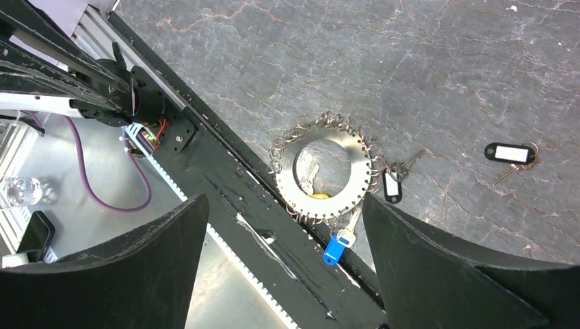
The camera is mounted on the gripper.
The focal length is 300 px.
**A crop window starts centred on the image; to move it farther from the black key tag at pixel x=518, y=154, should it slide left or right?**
left

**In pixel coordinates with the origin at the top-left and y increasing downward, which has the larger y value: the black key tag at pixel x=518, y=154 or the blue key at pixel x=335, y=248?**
the blue key

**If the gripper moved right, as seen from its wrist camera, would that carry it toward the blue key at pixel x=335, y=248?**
yes

